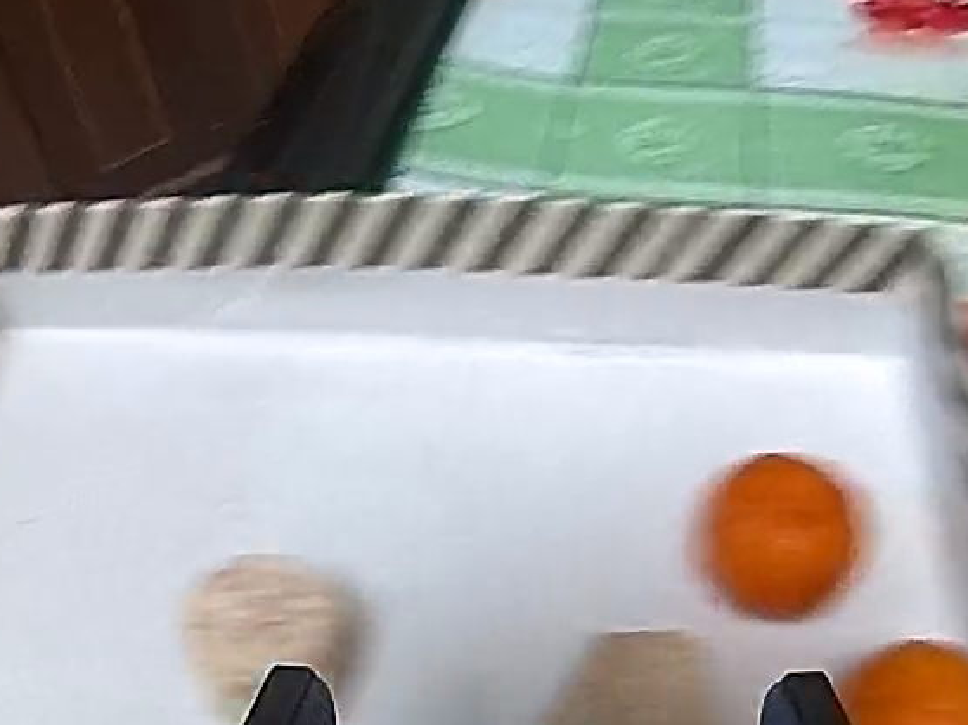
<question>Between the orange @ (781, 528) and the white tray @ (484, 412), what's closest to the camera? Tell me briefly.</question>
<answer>That would be the orange.</answer>
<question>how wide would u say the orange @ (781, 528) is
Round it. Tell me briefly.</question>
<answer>Looks like 3 centimetres.</answer>
